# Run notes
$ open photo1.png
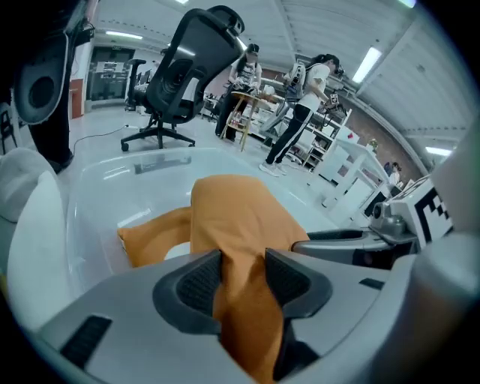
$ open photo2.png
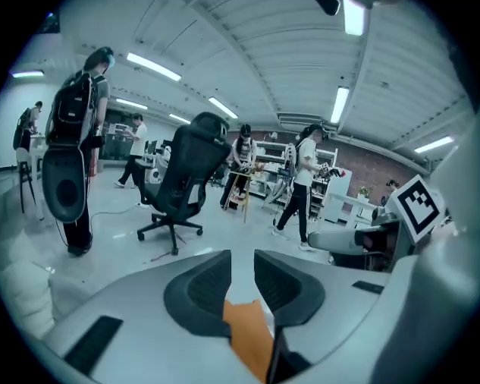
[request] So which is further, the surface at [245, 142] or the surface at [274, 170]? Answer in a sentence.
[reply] The surface at [274, 170] is more distant.
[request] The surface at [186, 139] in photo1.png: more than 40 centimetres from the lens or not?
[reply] yes
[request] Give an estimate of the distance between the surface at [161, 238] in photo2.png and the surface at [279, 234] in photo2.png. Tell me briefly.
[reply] Estimated: 146.5 centimetres.
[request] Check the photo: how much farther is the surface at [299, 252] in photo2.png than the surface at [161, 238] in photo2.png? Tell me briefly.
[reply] Looks like 25.9 centimetres.
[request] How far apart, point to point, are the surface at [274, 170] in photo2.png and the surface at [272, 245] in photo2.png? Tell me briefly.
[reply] approx 260.3 centimetres
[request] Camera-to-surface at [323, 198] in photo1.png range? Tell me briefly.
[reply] 143.5 centimetres or so.
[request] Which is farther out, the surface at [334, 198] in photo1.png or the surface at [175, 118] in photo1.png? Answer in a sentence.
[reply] The surface at [334, 198] in photo1.png is more distant.
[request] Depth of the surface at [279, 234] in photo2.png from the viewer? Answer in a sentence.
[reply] That's 154.4 centimetres.
